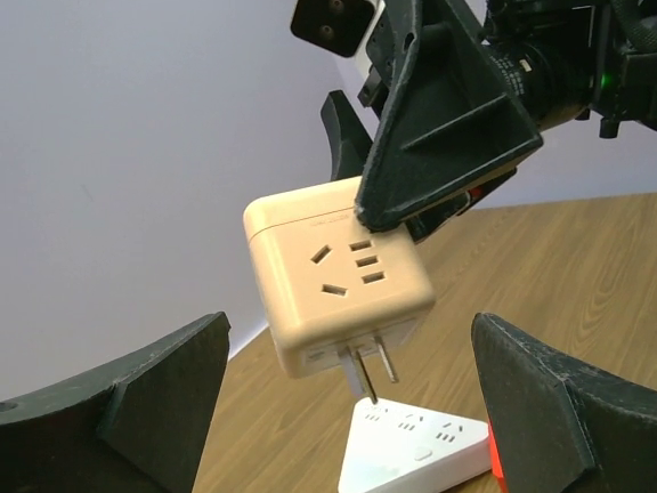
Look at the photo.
Input: Along the camera's depth axis, is the adapter located at (337, 279) farther or closer than the white triangular socket block located at (418, 450)?
Output: Closer
Input: To head to the adapter located at (337, 279), should the white triangular socket block located at (418, 450) move down or up in the image?
Output: Up
Input: The white triangular socket block located at (418, 450) stays still: does the gripper need to go right to line up with it? Yes or no?
Output: Yes
